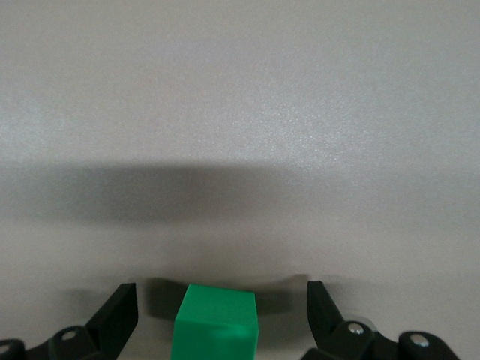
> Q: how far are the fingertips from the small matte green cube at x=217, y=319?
3.8 cm
